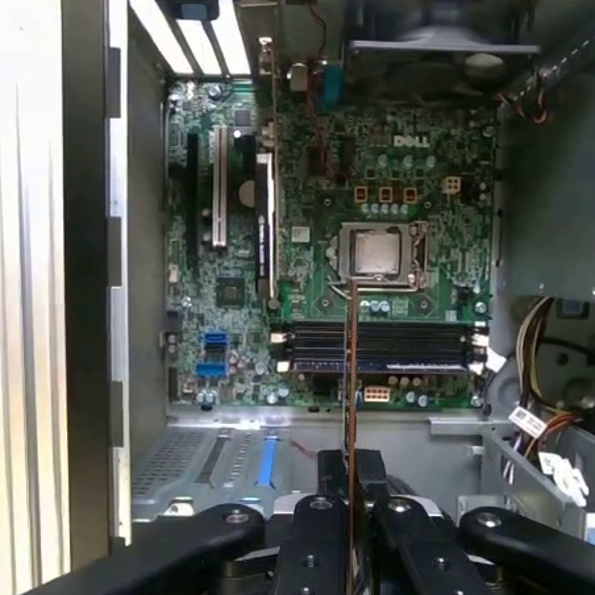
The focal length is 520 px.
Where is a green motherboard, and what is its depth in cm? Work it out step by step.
Pixel: (386, 186)
Opposite edges: (167, 243), (490, 252)
Size in the image = sqrt((490 - 167)^2 + (252 - 243)^2) = 323 px
Actual size: about 24.4 cm
Depth = focal length * actual size / size in the image = 520 * 24.4 / 323 = 39.3 cm
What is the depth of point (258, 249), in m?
0.322
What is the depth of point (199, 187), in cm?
38.3
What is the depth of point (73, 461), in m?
0.242
